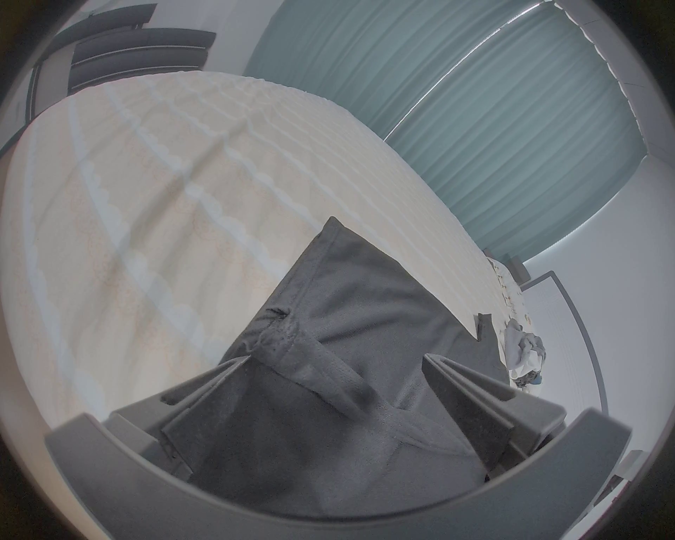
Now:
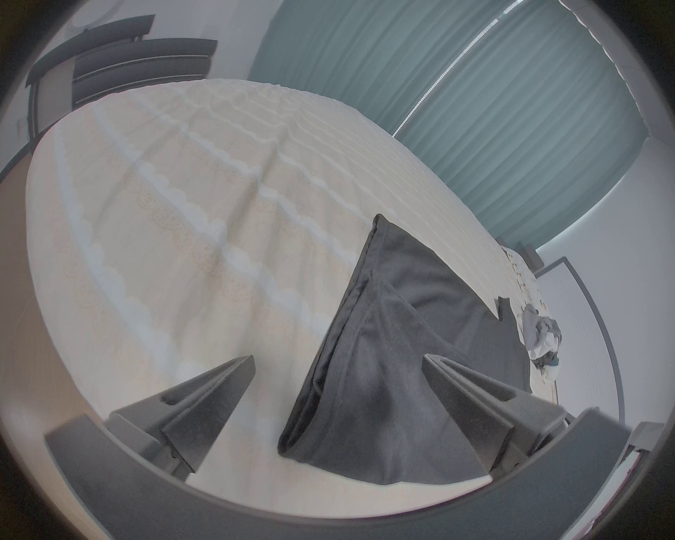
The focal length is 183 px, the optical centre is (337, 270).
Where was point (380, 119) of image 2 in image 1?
[373, 122]
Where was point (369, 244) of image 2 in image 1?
[308, 253]
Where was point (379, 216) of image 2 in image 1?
[331, 219]
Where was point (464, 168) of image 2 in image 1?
[454, 177]
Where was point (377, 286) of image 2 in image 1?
[301, 308]
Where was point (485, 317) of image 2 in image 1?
[459, 338]
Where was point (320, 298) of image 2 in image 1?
[221, 318]
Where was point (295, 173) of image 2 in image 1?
[236, 168]
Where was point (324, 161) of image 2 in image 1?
[281, 156]
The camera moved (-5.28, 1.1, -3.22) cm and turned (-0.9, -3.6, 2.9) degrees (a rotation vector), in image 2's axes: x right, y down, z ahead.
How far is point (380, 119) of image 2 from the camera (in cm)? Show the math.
Same point in image 1: (373, 122)
Lens distortion: too large to triangulate
Depth ≈ 119.3 cm
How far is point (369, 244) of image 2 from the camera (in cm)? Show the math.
Same point in image 1: (308, 253)
Lens distortion: small
Corrected for the turn = (308, 253) rotated by (0.9, 3.6, -2.9) degrees = (319, 251)
Disparity in x = 319 - 369 = -50 px
Pixels from centre = 319 - 337 = -18 px
Depth = (focal length · move right - pixels from centre · move ahead) / disparity = (183 · (-5.28) - (-18) · (-3.22)) / (-50) = (-966.24 - 57.96) / (-50) = -1024.2 / (-50) = 20.5 cm
